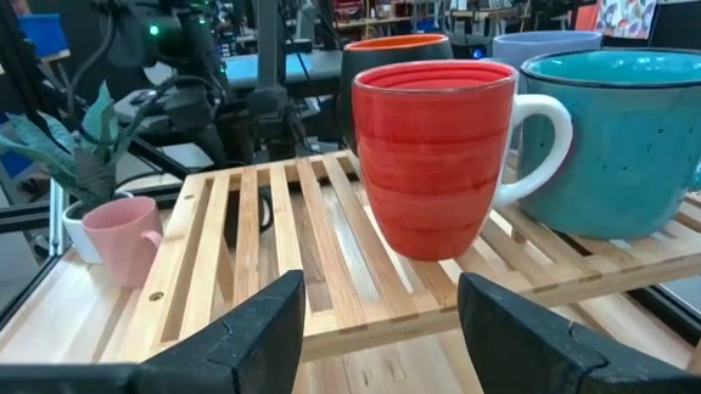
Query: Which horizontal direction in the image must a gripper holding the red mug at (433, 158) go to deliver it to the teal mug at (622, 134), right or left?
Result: right
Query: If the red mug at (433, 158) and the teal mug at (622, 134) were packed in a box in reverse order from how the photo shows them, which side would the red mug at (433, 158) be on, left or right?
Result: right
